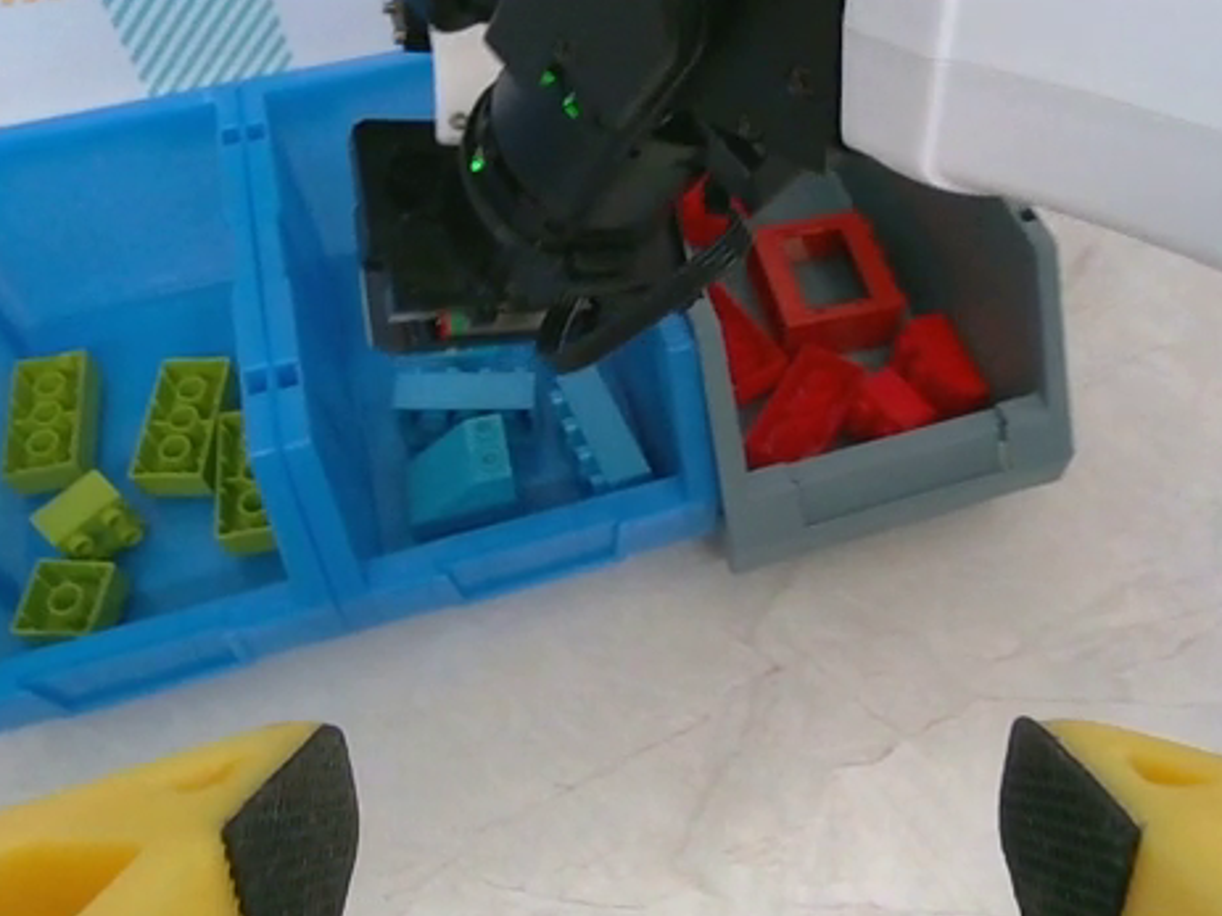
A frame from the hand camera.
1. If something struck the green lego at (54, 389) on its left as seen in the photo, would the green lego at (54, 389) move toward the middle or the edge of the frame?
the middle
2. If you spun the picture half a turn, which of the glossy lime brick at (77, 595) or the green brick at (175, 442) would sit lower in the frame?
the green brick
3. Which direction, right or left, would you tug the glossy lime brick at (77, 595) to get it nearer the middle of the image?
right
